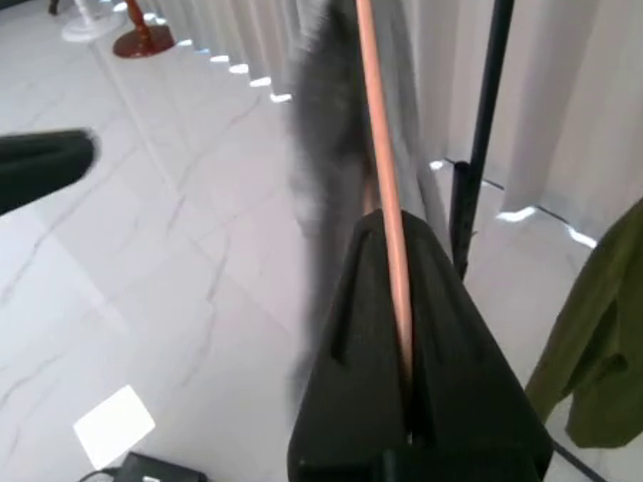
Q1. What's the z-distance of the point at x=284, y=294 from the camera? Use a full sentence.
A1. The point at x=284, y=294 has a depth from the camera of 1.468 metres.

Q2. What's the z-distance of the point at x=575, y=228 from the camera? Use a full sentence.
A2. The point at x=575, y=228 has a depth from the camera of 1.446 metres.

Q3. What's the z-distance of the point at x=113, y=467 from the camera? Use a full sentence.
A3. The point at x=113, y=467 has a depth from the camera of 1.155 metres.

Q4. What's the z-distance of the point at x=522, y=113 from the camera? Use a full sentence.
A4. The point at x=522, y=113 has a depth from the camera of 1.264 metres.

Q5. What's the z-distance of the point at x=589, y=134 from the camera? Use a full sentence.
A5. The point at x=589, y=134 has a depth from the camera of 1.218 metres.

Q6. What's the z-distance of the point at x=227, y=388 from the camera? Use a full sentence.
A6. The point at x=227, y=388 has a depth from the camera of 1.271 metres.

